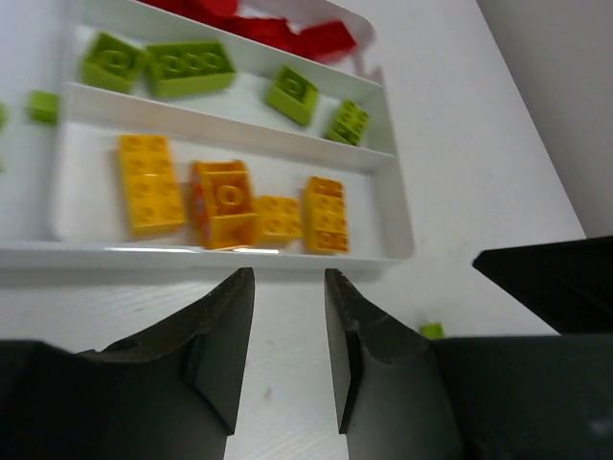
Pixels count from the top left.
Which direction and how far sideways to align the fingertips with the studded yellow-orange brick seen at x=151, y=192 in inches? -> left by 3.7 inches
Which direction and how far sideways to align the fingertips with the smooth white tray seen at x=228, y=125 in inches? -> left by 2.1 inches
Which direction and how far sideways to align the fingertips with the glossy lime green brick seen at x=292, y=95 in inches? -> left by 0.3 inches
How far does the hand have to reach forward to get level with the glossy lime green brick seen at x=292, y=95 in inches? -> 8.5 inches
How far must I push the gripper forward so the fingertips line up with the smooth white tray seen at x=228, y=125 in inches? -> 6.1 inches
